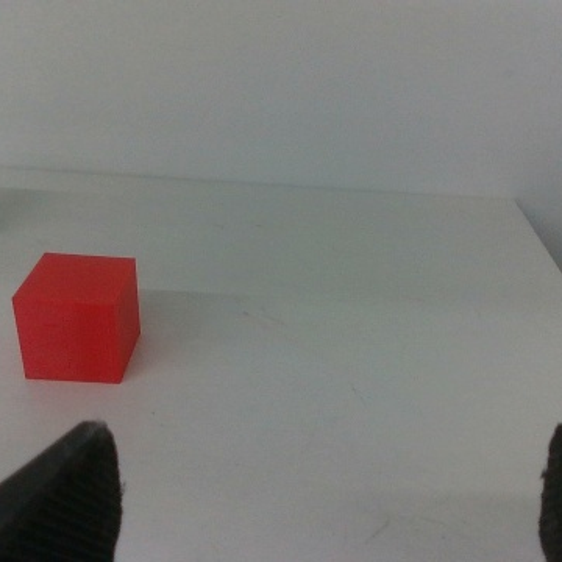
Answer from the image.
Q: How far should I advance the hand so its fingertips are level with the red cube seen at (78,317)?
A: 22.9 centimetres in the pointing direction.
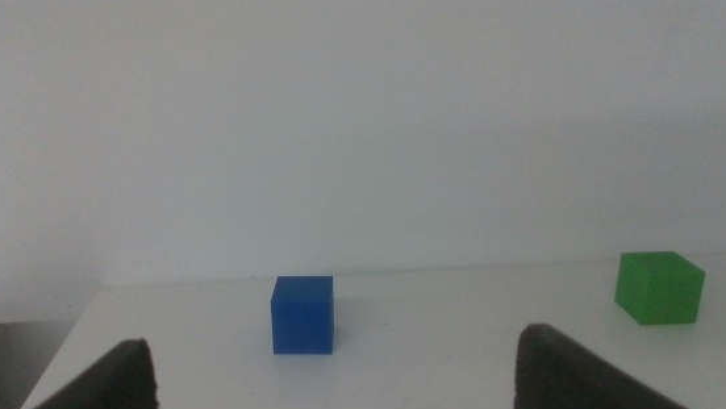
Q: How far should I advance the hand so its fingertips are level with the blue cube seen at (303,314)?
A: 34.1 centimetres in the pointing direction.
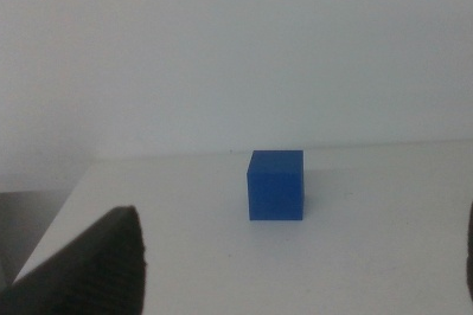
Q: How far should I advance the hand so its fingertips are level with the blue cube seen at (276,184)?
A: 34.0 centimetres in the pointing direction.
